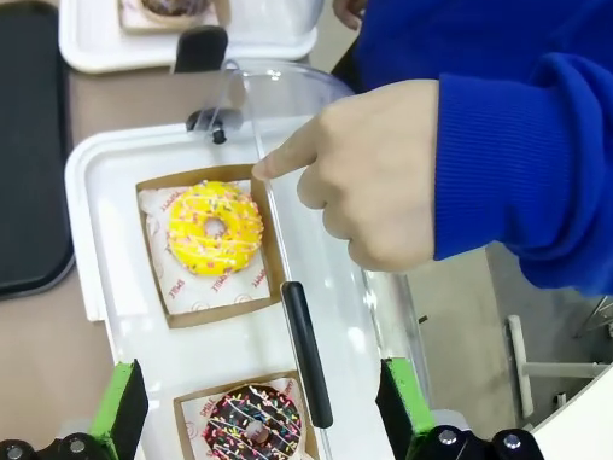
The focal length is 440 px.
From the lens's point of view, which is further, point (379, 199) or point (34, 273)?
point (34, 273)

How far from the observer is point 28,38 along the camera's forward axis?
0.40 m

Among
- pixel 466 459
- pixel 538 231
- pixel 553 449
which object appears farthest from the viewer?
pixel 553 449

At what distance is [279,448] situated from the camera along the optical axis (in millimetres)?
386

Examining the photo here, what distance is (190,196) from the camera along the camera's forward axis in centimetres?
40.9

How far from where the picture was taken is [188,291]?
0.42 m

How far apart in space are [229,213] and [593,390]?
742mm

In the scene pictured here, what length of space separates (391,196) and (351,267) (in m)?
0.31

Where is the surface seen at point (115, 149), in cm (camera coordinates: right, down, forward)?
(-19.1, -8.1, 40.2)

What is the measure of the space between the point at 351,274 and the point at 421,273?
114.6 centimetres

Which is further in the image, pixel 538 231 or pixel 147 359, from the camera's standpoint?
pixel 147 359

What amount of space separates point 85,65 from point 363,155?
1.188ft

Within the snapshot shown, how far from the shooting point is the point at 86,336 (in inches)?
14.89

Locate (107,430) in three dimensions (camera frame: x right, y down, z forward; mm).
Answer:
(-50, 51, 95)

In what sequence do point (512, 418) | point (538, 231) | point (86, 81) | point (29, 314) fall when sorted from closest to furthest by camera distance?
point (538, 231), point (29, 314), point (86, 81), point (512, 418)

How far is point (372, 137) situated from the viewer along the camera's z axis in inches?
7.49

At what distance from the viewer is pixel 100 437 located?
0.303 ft

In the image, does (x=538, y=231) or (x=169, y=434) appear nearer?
(x=538, y=231)

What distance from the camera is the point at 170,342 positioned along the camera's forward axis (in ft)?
1.33

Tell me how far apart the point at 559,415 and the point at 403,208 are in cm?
66.8

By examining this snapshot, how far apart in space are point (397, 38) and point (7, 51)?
46.6 cm

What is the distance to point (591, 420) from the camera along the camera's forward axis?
653mm

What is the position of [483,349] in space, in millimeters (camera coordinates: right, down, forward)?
(721, 483, 1630)
